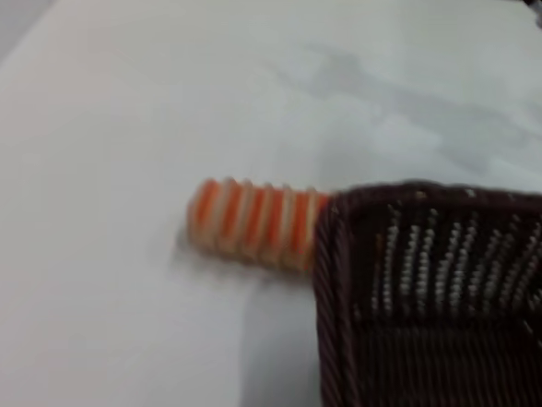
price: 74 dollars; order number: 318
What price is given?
74 dollars
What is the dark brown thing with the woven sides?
It is a basket.
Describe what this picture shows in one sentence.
A blurry view of a pale surface with a dark brown woven basket at the lower right and a ridged orange and cream object partly behind it.
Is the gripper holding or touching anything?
No object can be seen being held or touched by the gripper.
Which is nearer to the camera, would you say: point (528,137) or the basket at (442,299)?
the basket at (442,299)
